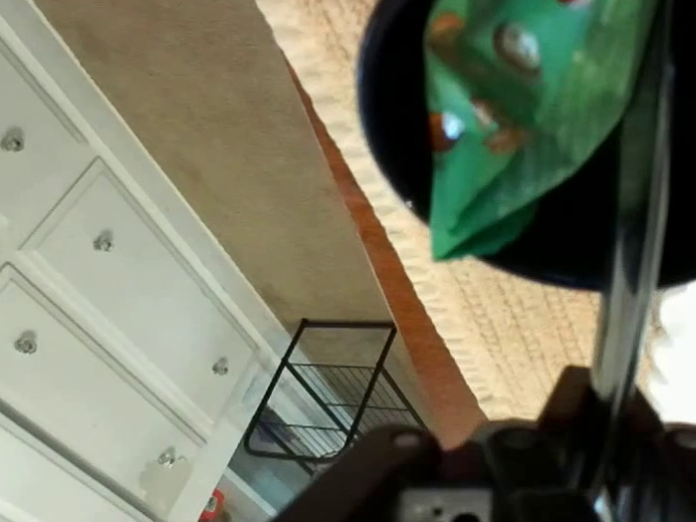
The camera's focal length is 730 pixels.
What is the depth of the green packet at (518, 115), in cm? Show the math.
Real size ≈ 3.4 cm
Opposite edges: (430, 115), (621, 115)
Apparent size = 621 − 430 = 191 px
Depth = focal length × real size ÷ apparent size = 730 × 3.4 ÷ 191 = 13.0 cm
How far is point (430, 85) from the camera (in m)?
0.134
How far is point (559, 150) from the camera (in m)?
0.133
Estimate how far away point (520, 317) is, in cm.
33.2
